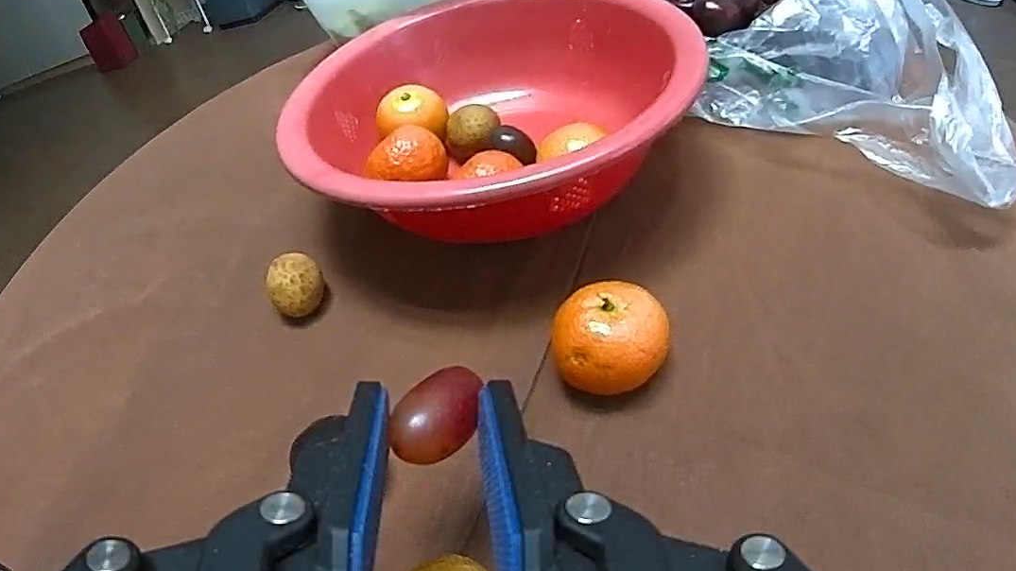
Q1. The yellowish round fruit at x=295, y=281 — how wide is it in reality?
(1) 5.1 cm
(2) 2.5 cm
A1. 2

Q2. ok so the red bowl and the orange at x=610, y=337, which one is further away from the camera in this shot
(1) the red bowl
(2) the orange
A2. 1

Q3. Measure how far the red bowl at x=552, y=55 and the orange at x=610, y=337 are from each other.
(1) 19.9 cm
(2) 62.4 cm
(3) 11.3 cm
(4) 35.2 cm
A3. 1

